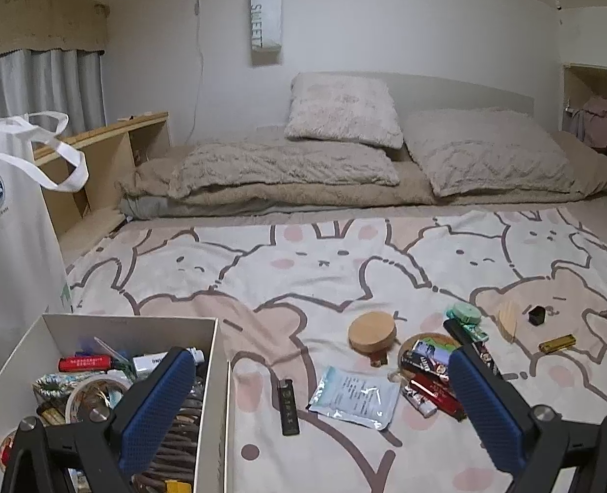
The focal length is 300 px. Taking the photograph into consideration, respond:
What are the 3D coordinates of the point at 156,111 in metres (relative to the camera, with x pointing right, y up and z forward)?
(-0.640, 0.591, 1.106)

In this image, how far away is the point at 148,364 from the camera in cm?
25.8

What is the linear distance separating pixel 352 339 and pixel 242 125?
1.04m

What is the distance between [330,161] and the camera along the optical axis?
0.85 meters

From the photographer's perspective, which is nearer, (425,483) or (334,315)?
(425,483)

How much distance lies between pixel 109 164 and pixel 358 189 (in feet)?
2.71

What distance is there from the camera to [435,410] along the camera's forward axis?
0.28m

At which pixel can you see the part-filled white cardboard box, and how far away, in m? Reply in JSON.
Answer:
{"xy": [214, 368], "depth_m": 0.250}

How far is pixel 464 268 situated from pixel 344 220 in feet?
1.02

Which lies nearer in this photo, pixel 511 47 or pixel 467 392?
pixel 467 392

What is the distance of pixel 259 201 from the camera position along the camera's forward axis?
32.32 inches

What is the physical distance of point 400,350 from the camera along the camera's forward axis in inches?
14.64

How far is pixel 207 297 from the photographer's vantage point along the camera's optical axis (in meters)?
0.49

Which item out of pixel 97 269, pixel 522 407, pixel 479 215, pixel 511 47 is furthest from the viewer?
pixel 511 47

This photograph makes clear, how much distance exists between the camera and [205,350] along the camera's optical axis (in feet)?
1.01

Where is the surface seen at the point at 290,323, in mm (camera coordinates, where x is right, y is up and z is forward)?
(-21, -118, 451)

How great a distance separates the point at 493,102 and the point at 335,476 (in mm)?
1488

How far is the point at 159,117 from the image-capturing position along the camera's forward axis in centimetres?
105.0
